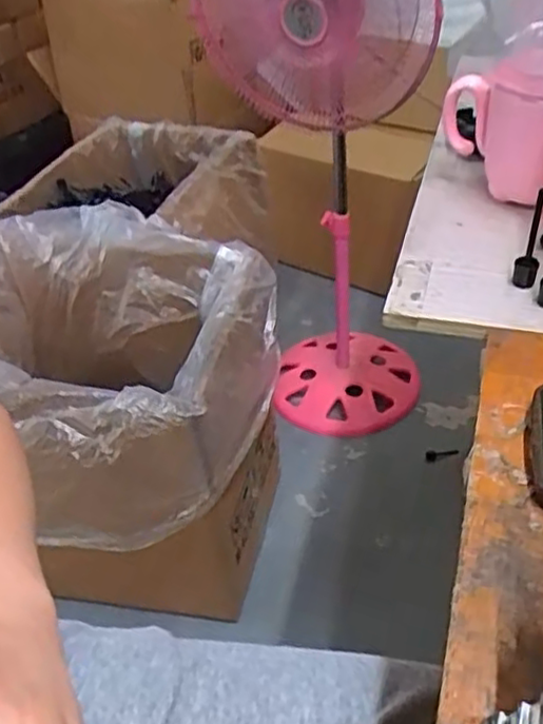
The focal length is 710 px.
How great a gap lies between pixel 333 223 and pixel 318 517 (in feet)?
1.678

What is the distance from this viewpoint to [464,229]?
0.512 m

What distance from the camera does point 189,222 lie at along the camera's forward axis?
1152 millimetres

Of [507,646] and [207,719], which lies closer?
[507,646]

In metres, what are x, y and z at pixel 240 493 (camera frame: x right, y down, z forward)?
(-0.043, 0.190, 1.014)

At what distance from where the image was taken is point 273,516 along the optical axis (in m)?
1.219

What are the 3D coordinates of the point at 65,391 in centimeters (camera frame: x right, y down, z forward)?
(-22.2, 3.4, 78.5)

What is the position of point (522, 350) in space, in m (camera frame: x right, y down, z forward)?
(0.143, -0.006, 0.398)

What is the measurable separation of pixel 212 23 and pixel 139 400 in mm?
610

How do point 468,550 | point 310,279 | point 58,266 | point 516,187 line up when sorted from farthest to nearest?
point 310,279, point 58,266, point 516,187, point 468,550

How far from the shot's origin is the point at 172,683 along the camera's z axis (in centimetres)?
40.2

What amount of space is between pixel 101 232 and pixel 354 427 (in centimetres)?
60.6

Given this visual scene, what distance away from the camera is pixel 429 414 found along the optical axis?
1379 mm

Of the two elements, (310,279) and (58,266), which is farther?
(310,279)

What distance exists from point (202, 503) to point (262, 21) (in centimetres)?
65.6

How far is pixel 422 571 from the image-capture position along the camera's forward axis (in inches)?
43.64

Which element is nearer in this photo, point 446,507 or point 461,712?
point 461,712

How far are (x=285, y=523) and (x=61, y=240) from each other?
0.573 metres

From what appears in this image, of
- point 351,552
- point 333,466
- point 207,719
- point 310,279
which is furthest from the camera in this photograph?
point 310,279

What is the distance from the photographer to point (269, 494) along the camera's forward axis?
1.198 metres

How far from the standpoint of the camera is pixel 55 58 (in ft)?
6.252

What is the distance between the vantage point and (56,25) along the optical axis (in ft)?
6.083

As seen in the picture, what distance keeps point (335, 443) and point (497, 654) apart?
3.524 ft
